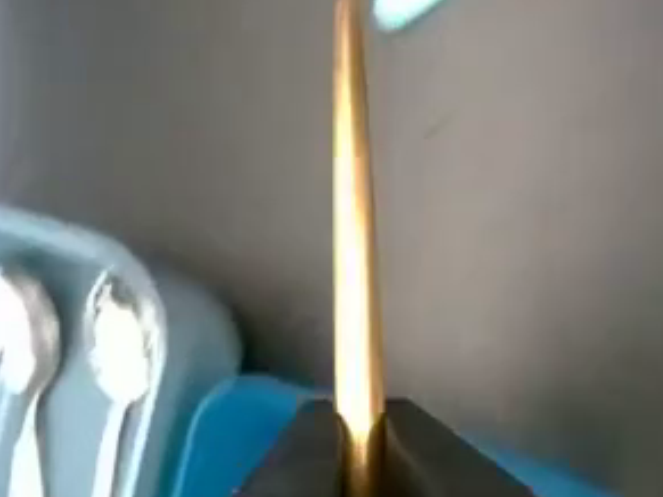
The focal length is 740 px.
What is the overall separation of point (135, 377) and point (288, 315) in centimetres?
6.8

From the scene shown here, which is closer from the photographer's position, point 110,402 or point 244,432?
point 244,432

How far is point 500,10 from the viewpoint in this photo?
272 mm

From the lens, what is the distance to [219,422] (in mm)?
223

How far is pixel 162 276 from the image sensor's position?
26.1 centimetres

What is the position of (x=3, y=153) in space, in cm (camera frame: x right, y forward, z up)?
(-15.5, 34.2, 4.5)

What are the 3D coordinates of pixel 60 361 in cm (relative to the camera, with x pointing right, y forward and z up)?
(-11.8, 31.1, -4.9)

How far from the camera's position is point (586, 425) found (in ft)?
0.804

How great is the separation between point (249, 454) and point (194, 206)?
0.110 metres

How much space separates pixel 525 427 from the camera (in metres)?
0.251

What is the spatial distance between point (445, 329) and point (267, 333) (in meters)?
0.069

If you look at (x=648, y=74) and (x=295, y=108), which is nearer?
(x=648, y=74)

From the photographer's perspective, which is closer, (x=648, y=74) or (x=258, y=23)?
(x=648, y=74)

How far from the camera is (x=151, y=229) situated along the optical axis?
1.015ft

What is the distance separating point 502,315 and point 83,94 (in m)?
0.207

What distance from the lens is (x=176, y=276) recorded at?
28.5 centimetres

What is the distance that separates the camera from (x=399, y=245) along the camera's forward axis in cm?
27.3

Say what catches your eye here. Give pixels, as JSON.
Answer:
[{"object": "thin gold utensil", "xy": [347, 226]}]
